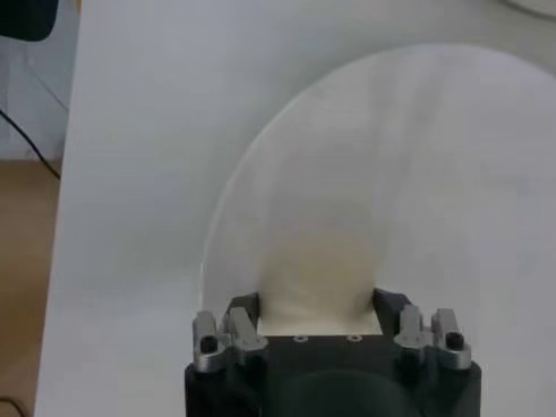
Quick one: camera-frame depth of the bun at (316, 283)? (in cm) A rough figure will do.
about 23 centimetres
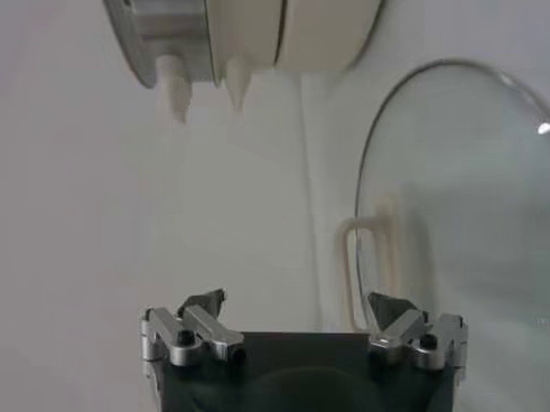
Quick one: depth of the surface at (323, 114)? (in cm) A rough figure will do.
about 52 centimetres
